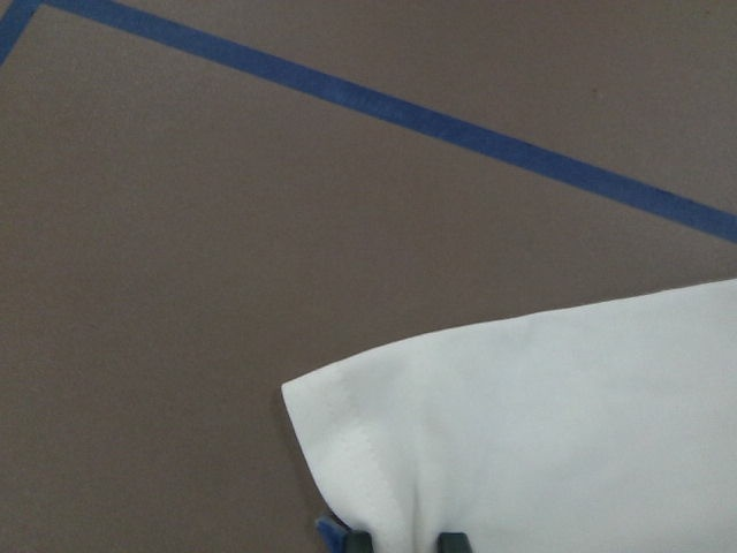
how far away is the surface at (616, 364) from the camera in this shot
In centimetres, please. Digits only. 16.7
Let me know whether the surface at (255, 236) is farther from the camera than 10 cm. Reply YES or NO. YES
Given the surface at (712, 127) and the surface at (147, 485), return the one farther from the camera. surface at (712, 127)
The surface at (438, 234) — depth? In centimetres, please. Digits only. 17.9
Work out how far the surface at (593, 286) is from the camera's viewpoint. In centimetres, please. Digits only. 17.6
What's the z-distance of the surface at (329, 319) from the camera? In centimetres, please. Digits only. 17.1
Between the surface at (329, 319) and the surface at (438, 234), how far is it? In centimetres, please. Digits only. 4.6
